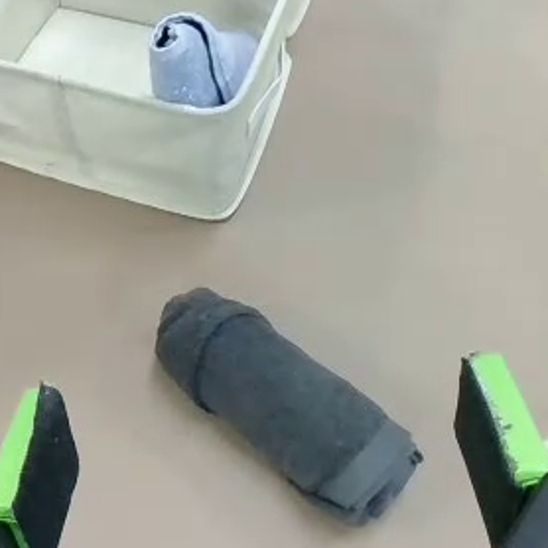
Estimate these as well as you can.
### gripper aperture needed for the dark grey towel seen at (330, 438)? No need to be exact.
69 mm

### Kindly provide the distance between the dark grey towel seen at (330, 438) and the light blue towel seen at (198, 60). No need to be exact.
294 mm

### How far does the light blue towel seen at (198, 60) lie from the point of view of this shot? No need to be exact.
545 mm

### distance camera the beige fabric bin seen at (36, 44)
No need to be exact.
738 mm

